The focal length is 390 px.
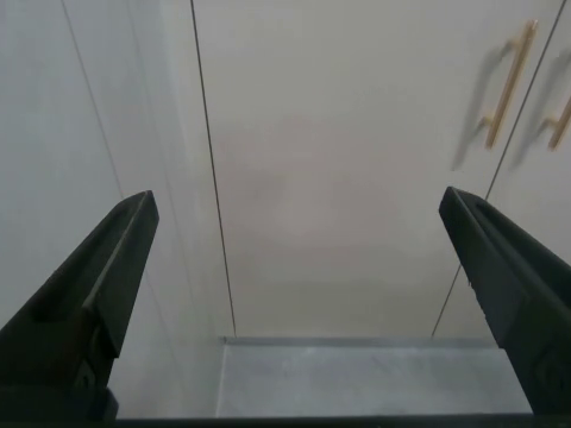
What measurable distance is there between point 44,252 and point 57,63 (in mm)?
110

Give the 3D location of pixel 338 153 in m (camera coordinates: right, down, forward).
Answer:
(0.068, -0.079, 0.514)

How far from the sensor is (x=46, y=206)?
214mm

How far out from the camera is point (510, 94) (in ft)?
1.503

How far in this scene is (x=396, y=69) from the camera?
44.8cm

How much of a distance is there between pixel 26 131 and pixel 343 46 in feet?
1.103

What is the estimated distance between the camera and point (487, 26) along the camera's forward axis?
1.392ft

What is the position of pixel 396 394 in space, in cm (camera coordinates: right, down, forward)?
(22.9, 37.3, 80.3)

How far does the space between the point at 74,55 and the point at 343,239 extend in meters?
0.457

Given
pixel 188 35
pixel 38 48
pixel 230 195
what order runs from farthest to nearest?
1. pixel 230 195
2. pixel 188 35
3. pixel 38 48

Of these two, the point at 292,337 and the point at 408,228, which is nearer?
the point at 408,228

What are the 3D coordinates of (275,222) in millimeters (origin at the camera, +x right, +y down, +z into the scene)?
(-17, 13, 585)

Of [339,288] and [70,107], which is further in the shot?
[339,288]

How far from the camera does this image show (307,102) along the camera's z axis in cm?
46.8

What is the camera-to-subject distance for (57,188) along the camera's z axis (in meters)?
0.223

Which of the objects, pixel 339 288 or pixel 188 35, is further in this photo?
pixel 339 288

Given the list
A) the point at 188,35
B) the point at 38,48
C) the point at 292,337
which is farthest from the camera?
the point at 292,337

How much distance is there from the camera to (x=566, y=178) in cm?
55.3

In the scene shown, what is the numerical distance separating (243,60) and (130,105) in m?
0.160

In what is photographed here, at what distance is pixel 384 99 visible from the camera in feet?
1.542

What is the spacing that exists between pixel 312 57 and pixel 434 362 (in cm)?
71.2

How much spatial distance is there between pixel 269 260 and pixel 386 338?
12.84 inches

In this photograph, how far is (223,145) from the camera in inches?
19.56
